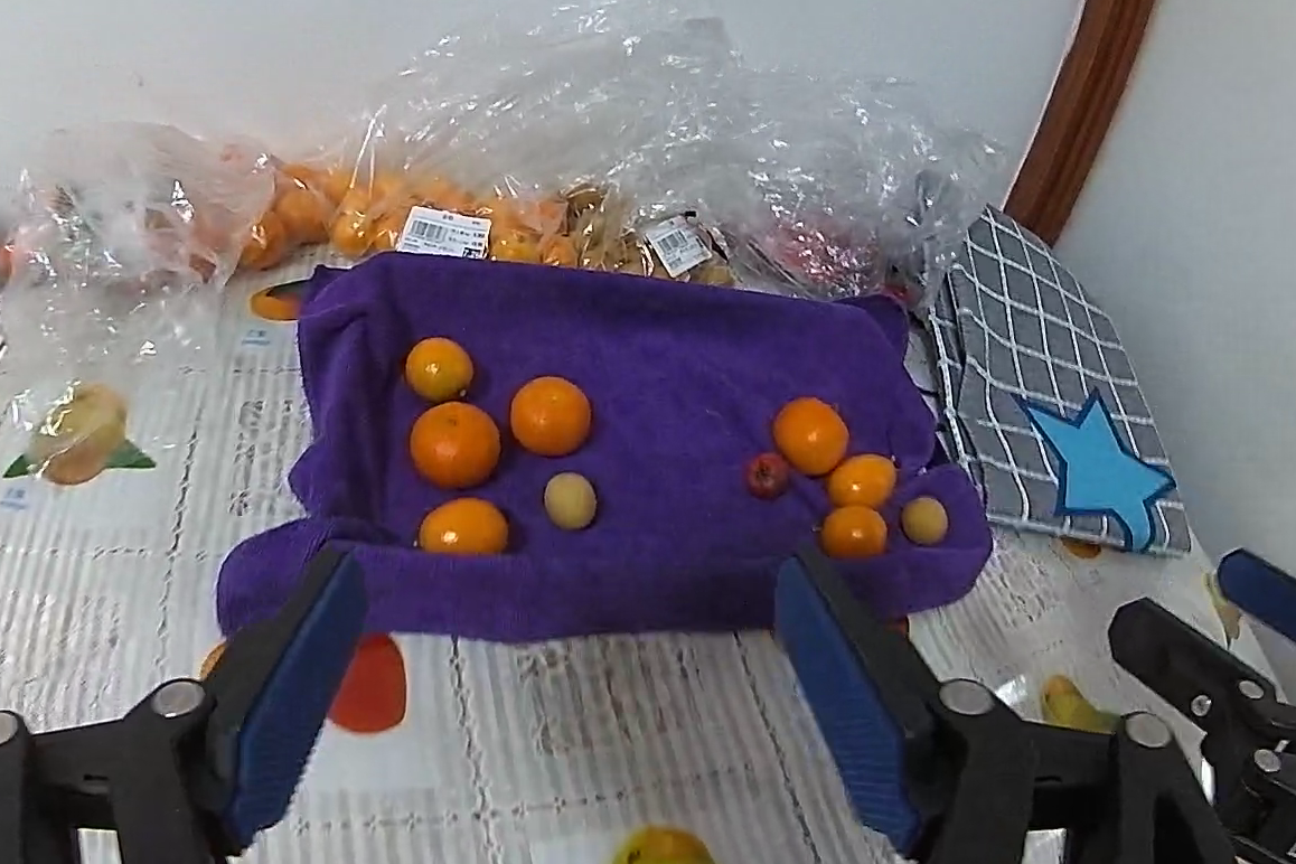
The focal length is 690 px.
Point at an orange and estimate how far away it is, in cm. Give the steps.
Position in the image: (456, 443)
Edge pixels: (410, 445), (500, 445)
Size in the image = 500 − 410 = 90 px
True size ≈ 4.1 cm
Distance = focal length × true size / size in the image = 690 × 4.1 / 90 = 31.4 cm
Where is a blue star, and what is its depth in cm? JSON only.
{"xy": [1101, 473], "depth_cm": 38.5}
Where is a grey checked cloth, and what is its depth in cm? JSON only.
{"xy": [1015, 327], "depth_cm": 46.7}
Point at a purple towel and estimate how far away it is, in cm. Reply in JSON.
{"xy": [685, 373], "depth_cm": 40.8}
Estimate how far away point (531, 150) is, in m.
0.468
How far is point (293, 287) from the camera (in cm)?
41.1
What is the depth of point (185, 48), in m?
0.406
